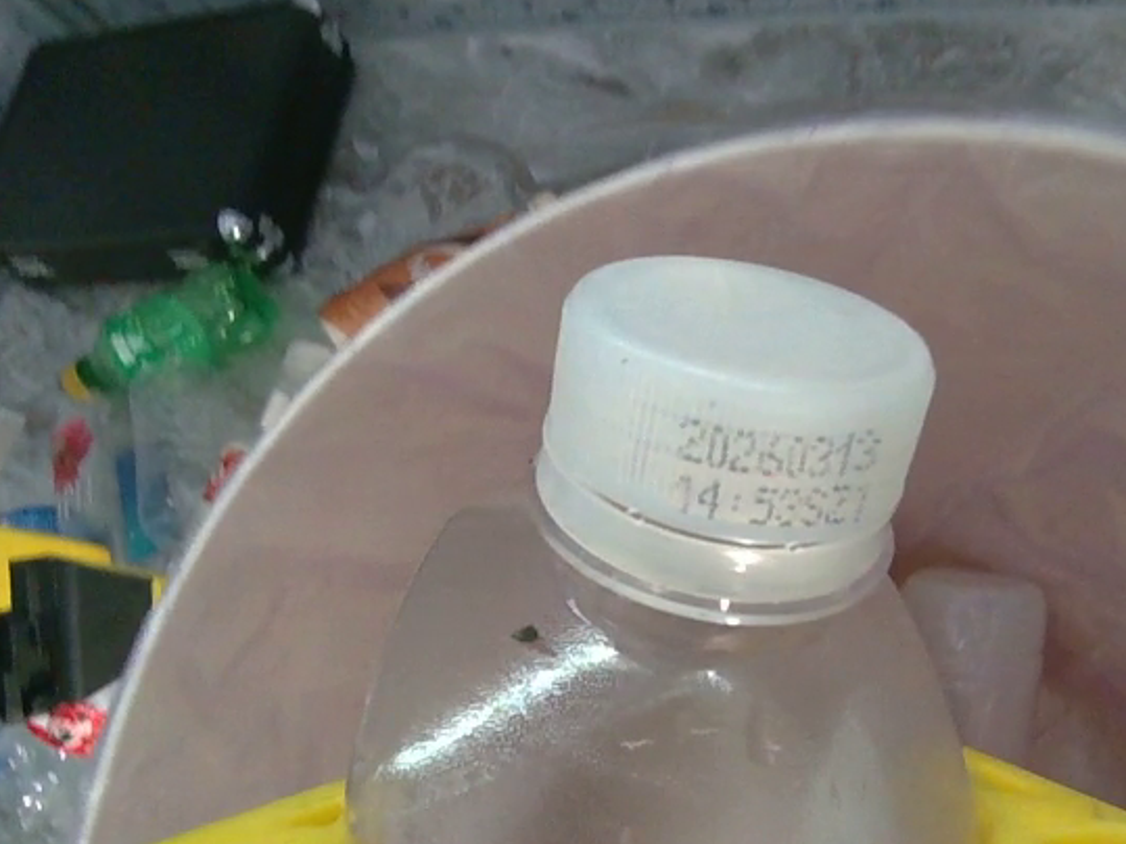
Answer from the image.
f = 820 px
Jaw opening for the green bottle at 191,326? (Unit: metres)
0.051

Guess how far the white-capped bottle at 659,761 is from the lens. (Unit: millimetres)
67

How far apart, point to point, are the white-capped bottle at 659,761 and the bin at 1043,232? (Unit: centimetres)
12.2

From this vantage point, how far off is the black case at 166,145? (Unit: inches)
23.3

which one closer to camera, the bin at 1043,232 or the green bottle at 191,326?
bin

